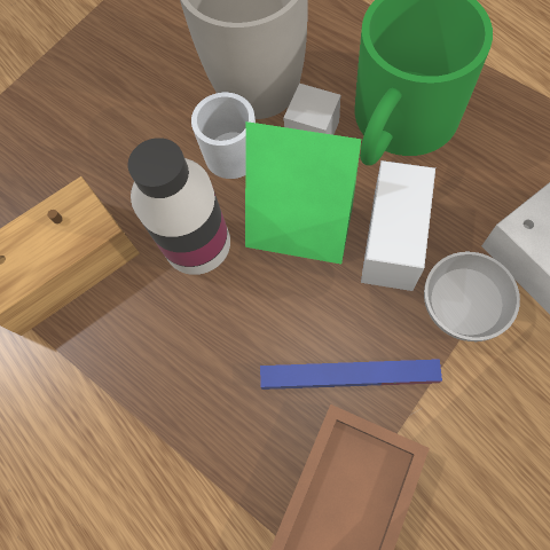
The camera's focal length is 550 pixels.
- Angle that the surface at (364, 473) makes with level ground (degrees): 0
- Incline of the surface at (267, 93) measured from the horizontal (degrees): 83
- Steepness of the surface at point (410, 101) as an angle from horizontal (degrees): 90
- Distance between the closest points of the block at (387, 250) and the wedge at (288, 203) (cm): 1.4
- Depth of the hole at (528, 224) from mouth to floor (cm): 0.7
